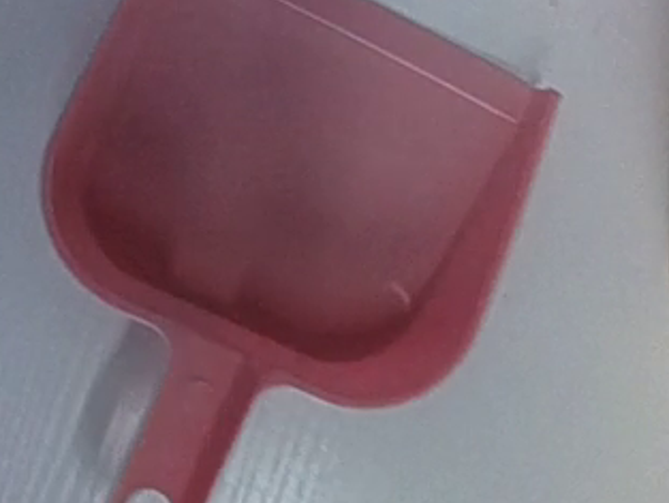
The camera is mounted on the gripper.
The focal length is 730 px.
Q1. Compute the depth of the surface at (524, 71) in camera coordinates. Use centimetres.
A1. Somewhere near 25.0 centimetres.

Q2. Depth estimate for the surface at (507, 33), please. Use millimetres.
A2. Depth: 248 millimetres.

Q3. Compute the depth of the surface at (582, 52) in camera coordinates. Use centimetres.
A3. Somewhere near 25.5 centimetres.

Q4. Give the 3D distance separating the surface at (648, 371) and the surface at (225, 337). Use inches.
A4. Estimated: 6.6 inches.

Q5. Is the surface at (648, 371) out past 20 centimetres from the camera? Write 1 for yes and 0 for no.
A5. 1

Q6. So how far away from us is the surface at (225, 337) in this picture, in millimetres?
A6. 212 millimetres, roughly.

